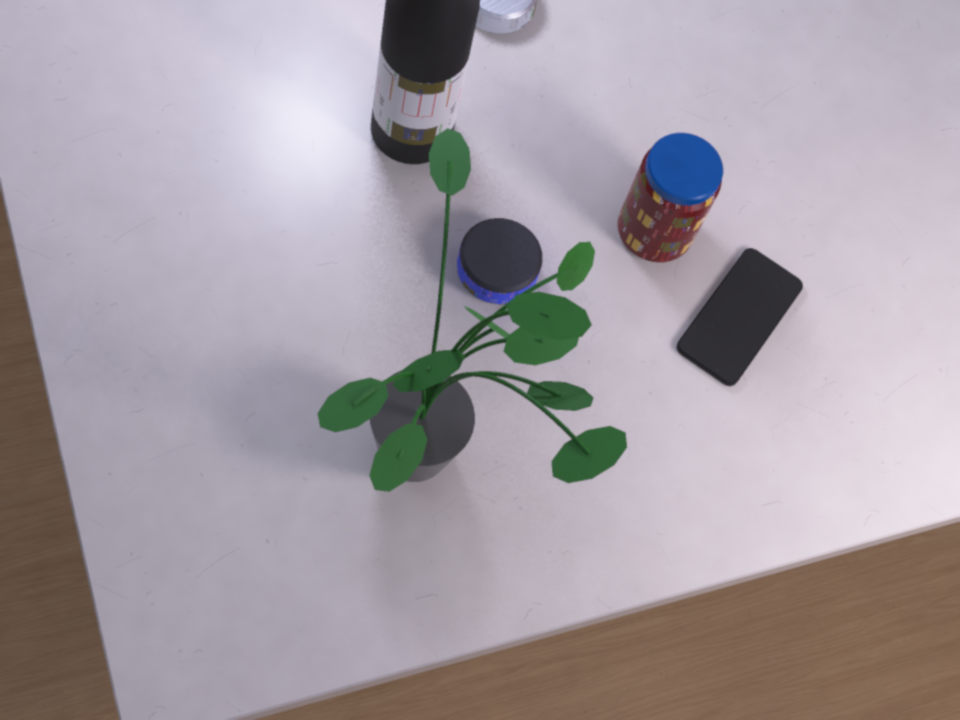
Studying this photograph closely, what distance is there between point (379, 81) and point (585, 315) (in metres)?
0.47

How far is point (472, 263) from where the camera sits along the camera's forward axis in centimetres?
161.5

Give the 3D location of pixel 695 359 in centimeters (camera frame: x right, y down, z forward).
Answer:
(21.9, -0.1, 163.4)

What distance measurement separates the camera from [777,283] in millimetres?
1681

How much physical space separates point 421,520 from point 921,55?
2.642ft

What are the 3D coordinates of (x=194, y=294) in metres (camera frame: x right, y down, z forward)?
(-0.284, -0.065, 1.601)

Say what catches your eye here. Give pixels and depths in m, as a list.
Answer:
- can (499,260): 1.620 m

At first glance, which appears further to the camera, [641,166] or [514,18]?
[514,18]

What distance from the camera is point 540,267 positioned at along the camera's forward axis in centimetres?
162.6

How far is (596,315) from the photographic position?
5.409 ft

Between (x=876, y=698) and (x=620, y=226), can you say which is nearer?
(x=620, y=226)

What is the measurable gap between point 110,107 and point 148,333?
0.26 meters

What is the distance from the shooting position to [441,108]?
1.60 meters

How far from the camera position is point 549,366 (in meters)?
1.62

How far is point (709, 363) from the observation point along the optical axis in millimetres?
1634

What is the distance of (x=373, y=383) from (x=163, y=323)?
378 mm

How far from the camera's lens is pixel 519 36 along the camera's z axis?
177.2 cm

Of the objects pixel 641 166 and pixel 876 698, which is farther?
pixel 876 698
